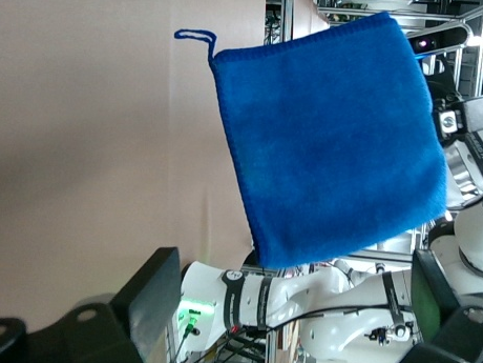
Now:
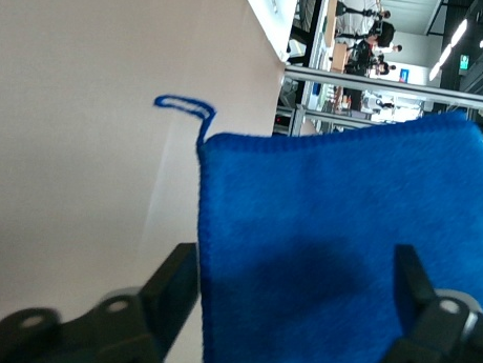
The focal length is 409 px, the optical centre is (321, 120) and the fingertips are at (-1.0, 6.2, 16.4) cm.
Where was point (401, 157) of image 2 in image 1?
[344, 50]
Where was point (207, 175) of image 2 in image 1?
[219, 80]
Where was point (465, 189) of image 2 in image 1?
[388, 66]
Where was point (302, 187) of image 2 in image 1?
[281, 78]
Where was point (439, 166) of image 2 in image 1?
[370, 53]
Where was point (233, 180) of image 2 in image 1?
[236, 80]
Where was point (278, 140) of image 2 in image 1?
[261, 49]
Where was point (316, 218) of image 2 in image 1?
[293, 96]
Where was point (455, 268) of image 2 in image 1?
[382, 117]
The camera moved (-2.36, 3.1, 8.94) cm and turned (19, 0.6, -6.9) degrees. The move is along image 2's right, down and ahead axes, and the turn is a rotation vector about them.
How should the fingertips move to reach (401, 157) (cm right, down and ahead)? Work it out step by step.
Same point in image 1: (344, 50)
Lens distortion: small
Corrected for the turn = (344, 50) rotated by (-19, -0.6, 6.9) degrees = (340, 190)
Disparity in x = 340 - 401 = -61 px
Pixels from centre = 340 - 321 = 19 px
Depth = (focal length · move right - pixels from centre · move ahead) / disparity = (409 · (-2.36) - 19 · 8.94) / (-61) = (-965.24 - 169.86) / (-61) = -1135.1 / (-61) = 18.6 cm
Right of the camera = (x - centre x) · depth / focal length = (401 - 321) · 18.6 / 409 = 3.6 cm
Down from the camera = (y - centre y) · depth / focal length = (157 - 120) · 18.6 / 409 = 1.7 cm
Offset = (right, down, depth) - fingertips = (3.6, 1.7, 18.6) - (-1.0, 6.2, 16.4) = (4.6, -4.5, 2.2) cm
Between the fingers? no
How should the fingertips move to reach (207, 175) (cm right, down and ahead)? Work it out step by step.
Same point in image 1: (219, 80)
Lens distortion: small
Corrected for the turn = (219, 80) rotated by (-19, -0.6, 6.9) degrees = (210, 205)
Disparity in y = 205 - 175 = 30 px
Pixels from centre = 205 - 120 = 85 px
Depth = (focal length · move down - pixels from centre · move ahead) / disparity = (409 · 3.1 - 85 · 8.94) / 30 = (1267.9 - 759.9) / 30 = 508 / 30 = 16.9 cm
Right of the camera = (x - centre x) · depth / focal length = (207 - 321) · 16.9 / 409 = -4.7 cm
Down from the camera = (y - centre y) · depth / focal length = (175 - 120) · 16.9 / 409 = 2.3 cm
Offset = (right, down, depth) - fingertips = (-4.7, 2.3, 16.9) - (-1.0, 6.2, 16.4) = (-3.7, -3.9, 0.5) cm
Between the fingers? no
